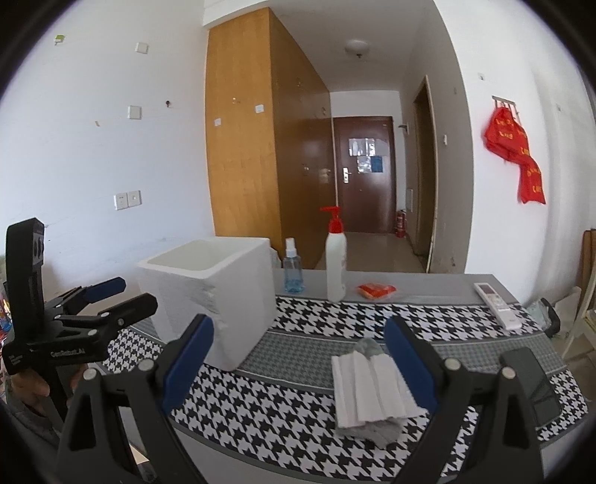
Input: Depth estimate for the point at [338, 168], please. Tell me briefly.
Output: The distance from the camera to the point at [338, 168] is 369.2 centimeters.
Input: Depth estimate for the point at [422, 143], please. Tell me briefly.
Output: The distance from the camera to the point at [422, 143] is 220.4 centimeters.
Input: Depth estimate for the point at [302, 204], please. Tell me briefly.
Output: The distance from the camera to the point at [302, 204] is 205.9 centimeters.
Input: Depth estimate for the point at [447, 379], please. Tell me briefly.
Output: The distance from the camera to the point at [447, 379] is 6.0 centimeters.
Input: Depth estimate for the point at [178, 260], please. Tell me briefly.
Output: The distance from the camera to the point at [178, 260] is 38.9 centimeters.
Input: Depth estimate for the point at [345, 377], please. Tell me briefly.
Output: The distance from the camera to the point at [345, 377] is 26.0 centimeters.
